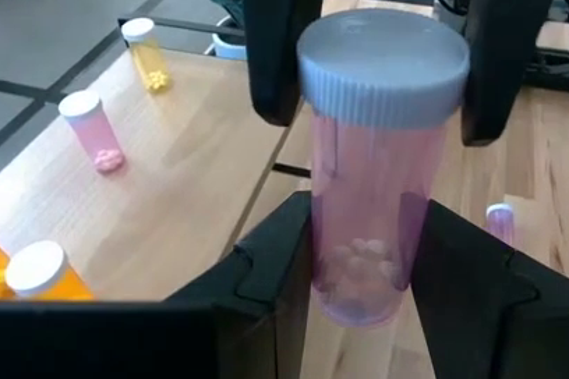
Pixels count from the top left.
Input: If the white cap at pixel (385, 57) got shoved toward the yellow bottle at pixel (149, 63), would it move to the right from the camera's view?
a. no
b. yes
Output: a
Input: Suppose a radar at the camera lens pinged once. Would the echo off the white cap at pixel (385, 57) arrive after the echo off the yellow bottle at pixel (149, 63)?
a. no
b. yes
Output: a
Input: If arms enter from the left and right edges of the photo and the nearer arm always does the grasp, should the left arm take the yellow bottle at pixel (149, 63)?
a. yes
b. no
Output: a
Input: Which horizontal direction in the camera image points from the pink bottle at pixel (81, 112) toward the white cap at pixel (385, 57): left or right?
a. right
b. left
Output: a
